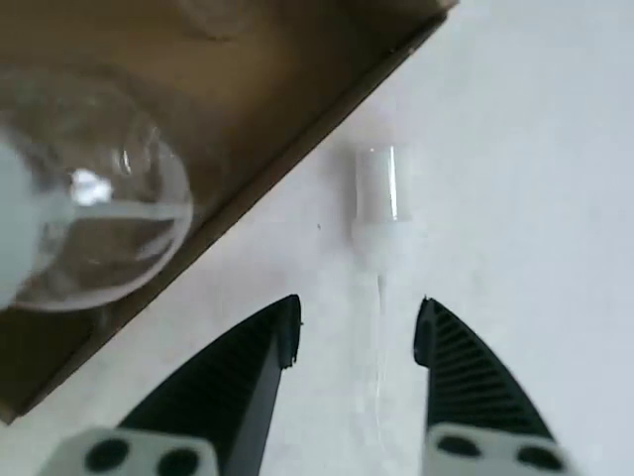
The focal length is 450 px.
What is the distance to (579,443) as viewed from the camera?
8.19 inches

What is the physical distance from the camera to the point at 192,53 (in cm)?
15.1

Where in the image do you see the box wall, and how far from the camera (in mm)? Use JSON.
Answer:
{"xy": [298, 110], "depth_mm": 159}

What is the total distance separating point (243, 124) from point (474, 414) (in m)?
0.12

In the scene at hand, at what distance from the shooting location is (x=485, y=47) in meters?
0.16

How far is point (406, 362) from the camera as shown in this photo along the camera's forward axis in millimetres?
189

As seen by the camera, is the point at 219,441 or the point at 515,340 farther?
the point at 515,340

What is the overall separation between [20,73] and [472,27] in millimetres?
156

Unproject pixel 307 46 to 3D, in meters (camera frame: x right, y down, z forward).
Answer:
(-0.006, -0.066, 0.154)

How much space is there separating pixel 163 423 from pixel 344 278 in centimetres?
10.5

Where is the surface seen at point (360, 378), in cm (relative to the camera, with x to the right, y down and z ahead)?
(1.5, 5.9, 18.8)

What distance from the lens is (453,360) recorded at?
10.3cm

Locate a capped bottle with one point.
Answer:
(90, 219)

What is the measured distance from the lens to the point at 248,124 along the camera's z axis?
15.8 centimetres

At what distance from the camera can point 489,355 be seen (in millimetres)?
105

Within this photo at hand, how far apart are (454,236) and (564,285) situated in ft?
0.18

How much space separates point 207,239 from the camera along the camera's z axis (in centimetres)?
16.4

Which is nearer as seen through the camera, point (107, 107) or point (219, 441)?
point (219, 441)

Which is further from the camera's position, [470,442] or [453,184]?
[453,184]
